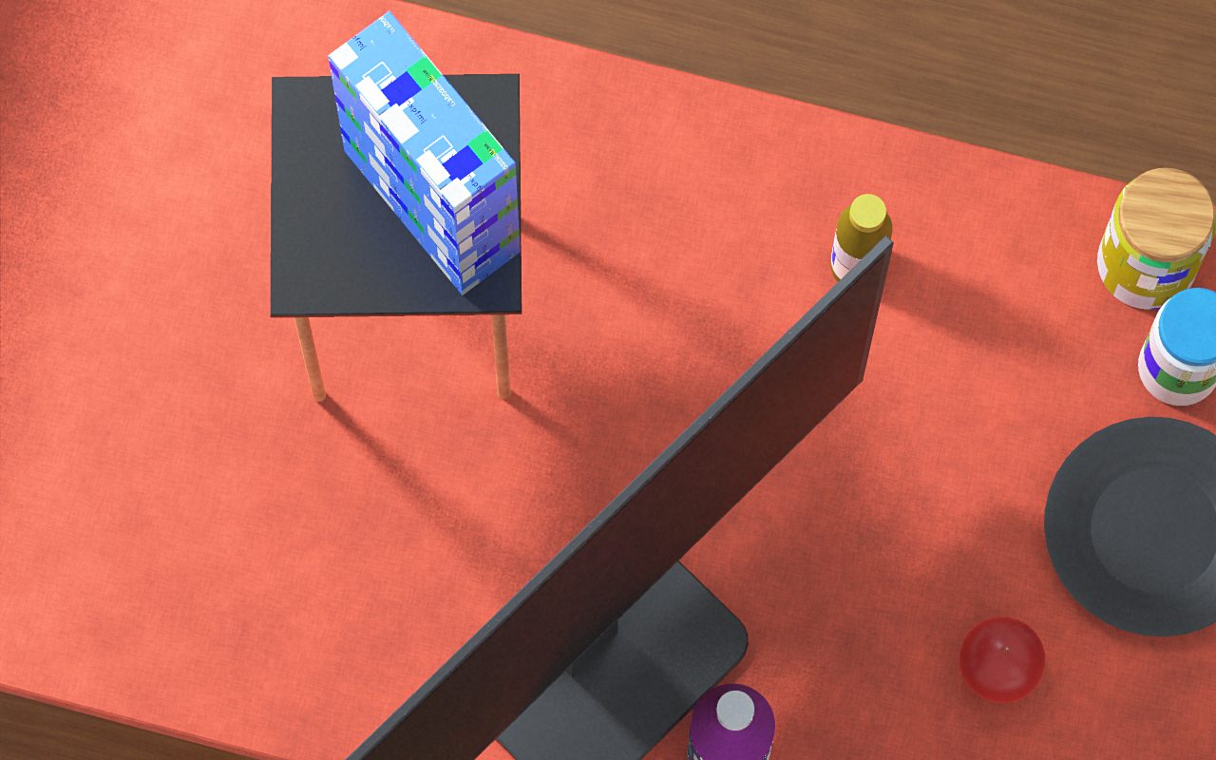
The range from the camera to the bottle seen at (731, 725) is 11.1 feet.
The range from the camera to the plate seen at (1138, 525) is 12.0 feet.
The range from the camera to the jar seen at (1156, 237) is 11.7 feet.
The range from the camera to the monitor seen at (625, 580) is 11.1 feet.
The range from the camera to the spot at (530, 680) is 11.1 feet.
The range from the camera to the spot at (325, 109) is 11.3 feet.
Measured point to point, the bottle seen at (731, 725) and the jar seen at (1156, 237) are 1.9 feet apart.
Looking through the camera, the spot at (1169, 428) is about 12.0 feet away.
